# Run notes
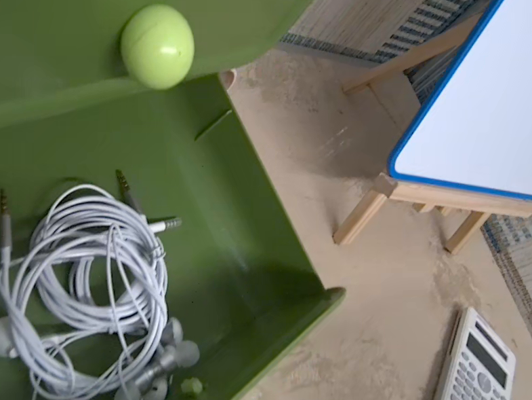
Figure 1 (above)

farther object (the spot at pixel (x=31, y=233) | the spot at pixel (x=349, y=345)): The spot at pixel (x=349, y=345).
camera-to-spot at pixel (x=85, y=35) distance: 128 millimetres.
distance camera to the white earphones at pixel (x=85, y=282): 204 millimetres.
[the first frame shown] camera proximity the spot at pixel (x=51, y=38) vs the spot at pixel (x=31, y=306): The spot at pixel (x=51, y=38).
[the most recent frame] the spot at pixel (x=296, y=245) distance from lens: 268 millimetres.
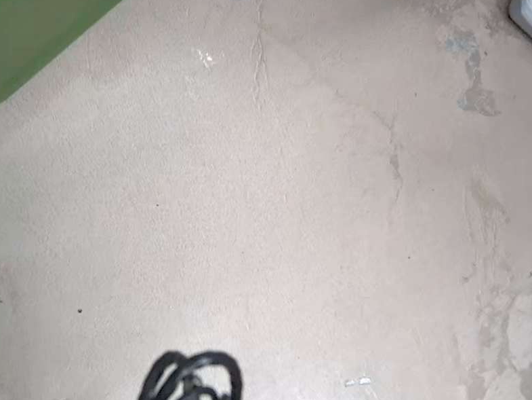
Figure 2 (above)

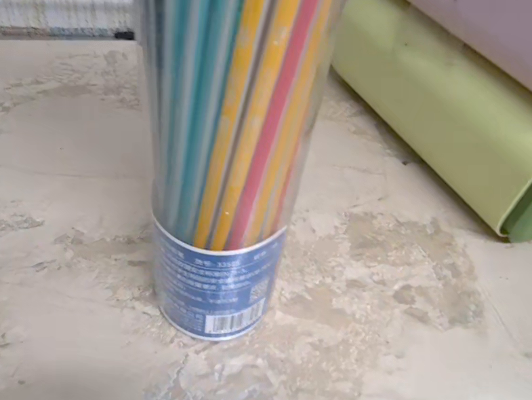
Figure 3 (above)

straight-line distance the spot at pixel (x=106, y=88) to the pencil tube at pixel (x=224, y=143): 269 millimetres.
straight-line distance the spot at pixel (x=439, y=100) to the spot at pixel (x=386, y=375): 165 millimetres.
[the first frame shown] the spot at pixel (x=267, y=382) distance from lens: 340 millimetres.
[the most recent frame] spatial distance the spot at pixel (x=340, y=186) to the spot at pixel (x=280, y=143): 170 millimetres.
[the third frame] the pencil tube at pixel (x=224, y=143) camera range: 159 millimetres.
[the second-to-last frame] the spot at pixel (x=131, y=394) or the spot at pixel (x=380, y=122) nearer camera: The spot at pixel (x=131, y=394).
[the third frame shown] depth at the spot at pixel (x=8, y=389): 199 millimetres.
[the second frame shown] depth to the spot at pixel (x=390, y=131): 293 millimetres.
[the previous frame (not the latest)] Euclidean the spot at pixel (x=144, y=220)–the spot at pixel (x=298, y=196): 85 millimetres.
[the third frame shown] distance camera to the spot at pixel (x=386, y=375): 237 millimetres.
